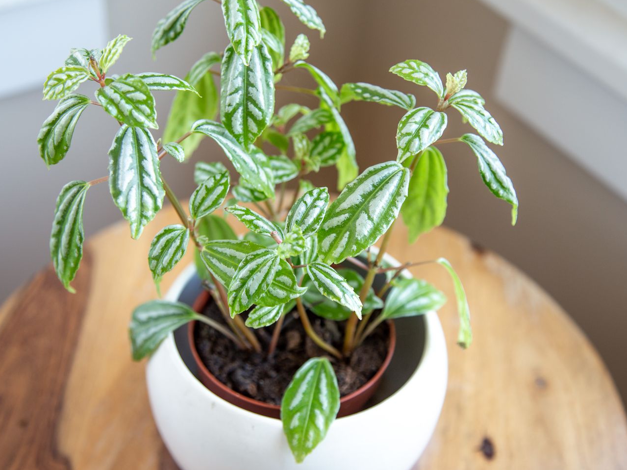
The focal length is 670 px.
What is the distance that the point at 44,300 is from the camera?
32.1 inches

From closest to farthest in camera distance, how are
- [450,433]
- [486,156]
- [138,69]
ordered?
1. [486,156]
2. [450,433]
3. [138,69]

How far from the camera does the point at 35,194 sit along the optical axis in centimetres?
122

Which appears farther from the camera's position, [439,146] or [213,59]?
[439,146]

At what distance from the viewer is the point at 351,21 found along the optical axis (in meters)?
1.37

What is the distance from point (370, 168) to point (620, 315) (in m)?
0.76

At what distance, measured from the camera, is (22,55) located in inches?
39.2

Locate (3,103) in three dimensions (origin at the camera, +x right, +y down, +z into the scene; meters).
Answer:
(-0.51, -0.22, 1.09)

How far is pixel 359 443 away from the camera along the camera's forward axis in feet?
1.75

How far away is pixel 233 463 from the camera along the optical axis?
540 mm

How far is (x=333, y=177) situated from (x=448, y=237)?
71 centimetres

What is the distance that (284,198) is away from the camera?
96 centimetres

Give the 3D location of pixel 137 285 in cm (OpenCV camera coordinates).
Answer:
(-22, 6, 84)

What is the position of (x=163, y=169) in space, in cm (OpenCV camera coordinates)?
(-29, -13, 130)

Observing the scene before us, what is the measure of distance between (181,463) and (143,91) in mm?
373

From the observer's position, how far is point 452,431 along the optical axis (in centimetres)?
70

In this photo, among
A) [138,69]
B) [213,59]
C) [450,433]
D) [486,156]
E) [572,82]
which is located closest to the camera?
[486,156]

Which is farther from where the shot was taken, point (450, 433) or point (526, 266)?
point (526, 266)

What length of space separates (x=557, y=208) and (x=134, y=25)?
0.76m

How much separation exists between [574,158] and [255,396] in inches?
24.6

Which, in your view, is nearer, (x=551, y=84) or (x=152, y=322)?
(x=152, y=322)

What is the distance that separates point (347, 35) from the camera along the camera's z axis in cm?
139

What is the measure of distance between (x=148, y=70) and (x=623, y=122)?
77cm
